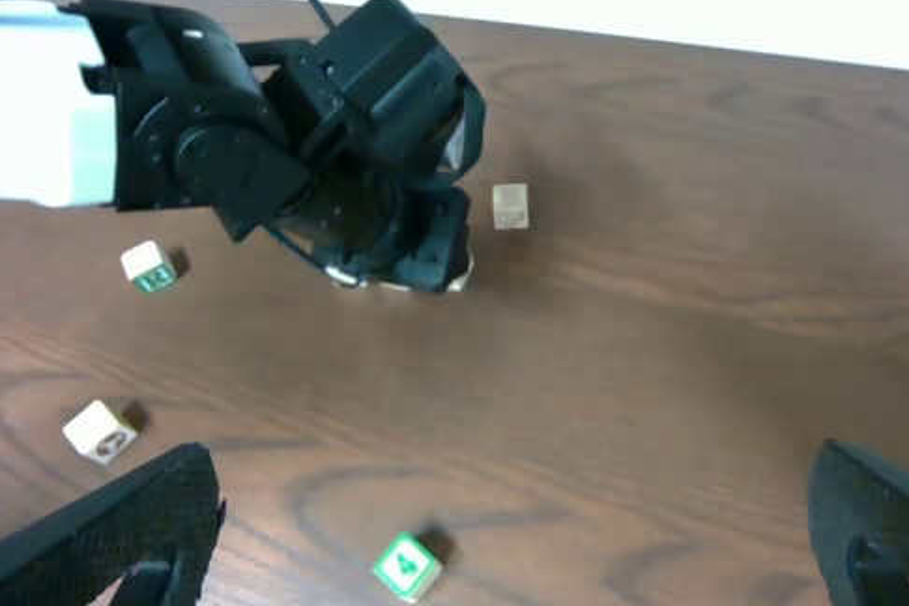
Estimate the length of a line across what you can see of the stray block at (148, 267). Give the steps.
Real span ≈ 4.1 cm
Opposite edges: (138, 247), (159, 289)
Span in the image = sqrt((159 - 138)^2 + (289 - 247)^2) = 47 px
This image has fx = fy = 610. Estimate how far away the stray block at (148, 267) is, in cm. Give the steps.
Depth = focal length * real span / span in the image = 610 * 4.1 / 47 = 53.2 cm
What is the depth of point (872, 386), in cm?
45.5
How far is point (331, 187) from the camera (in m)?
0.294
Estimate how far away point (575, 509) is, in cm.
42.2
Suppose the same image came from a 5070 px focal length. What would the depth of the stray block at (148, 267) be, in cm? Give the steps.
Depth = focal length * real span / span in the image = 5070 * 4.1 / 47 = 442.3 cm
